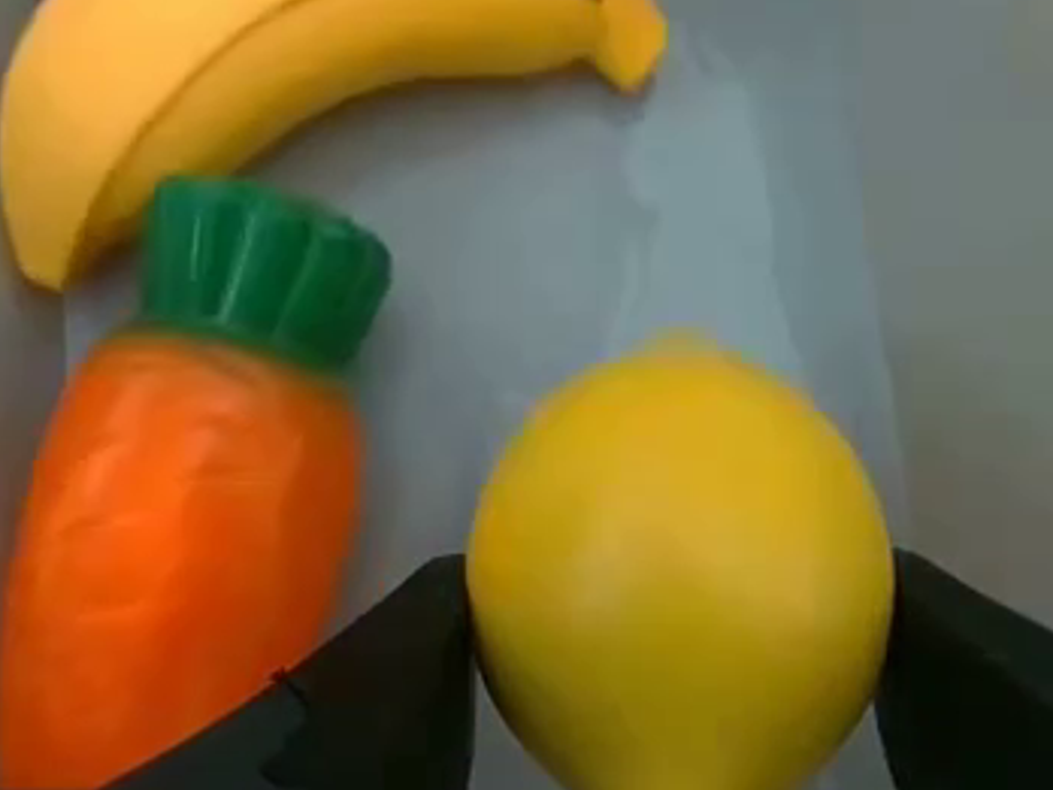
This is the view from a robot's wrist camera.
If the photo were cut vertically halfway between the carrot at (180, 546) and the lemon at (682, 597), would the lemon at (682, 597) be on the right or left piece?
[A] right
[B] left
A
To crop the lemon at (682, 597) out of this picture while leaving the carrot at (180, 546) in, which edge, right or left, should the crop come from?
[A] left
[B] right
B
